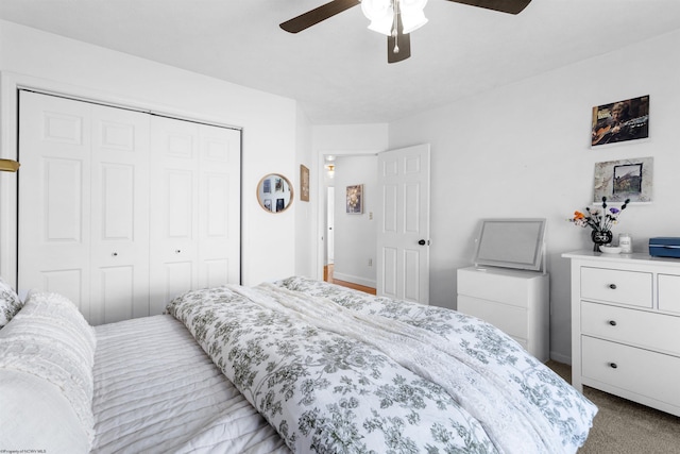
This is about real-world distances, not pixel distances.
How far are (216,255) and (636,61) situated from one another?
3660 mm

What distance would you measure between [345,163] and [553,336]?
164 inches

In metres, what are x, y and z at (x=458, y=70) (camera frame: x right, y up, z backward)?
(1.00, 1.32, -2.74)

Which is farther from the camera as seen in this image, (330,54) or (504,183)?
(504,183)

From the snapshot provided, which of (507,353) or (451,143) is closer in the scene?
(507,353)

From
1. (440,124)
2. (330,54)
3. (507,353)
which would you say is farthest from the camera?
(440,124)

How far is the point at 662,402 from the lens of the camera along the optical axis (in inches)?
72.9

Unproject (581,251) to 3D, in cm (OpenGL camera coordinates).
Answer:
(181, -18, -242)

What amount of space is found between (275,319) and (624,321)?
2116 millimetres

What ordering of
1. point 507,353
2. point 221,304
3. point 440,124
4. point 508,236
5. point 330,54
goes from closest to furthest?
point 507,353, point 221,304, point 330,54, point 508,236, point 440,124

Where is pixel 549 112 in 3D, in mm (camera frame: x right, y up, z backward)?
(1791, 979, -2758)

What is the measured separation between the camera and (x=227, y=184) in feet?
10.1

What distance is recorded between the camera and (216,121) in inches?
117

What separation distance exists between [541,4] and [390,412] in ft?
7.65

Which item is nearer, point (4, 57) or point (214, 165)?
point (4, 57)

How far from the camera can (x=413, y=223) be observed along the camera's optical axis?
3.76m

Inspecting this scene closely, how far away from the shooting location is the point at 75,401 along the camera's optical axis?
2.48 feet

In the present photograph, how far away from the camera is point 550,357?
109 inches

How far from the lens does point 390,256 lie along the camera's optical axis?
4031mm

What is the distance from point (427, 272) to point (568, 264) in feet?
4.40

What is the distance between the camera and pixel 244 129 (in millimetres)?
3139

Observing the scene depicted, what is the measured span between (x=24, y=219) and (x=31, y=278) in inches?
15.7

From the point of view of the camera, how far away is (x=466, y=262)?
338 cm
